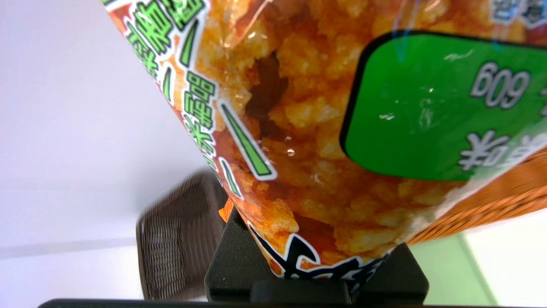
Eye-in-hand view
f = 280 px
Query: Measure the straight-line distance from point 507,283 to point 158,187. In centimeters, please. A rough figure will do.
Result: around 54 cm
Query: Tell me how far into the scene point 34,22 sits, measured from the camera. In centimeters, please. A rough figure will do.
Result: around 26 cm
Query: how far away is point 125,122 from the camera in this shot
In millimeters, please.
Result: around 388 mm
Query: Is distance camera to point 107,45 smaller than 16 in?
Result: yes
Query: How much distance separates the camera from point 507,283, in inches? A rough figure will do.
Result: around 11 in
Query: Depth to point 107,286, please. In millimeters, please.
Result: around 727 mm
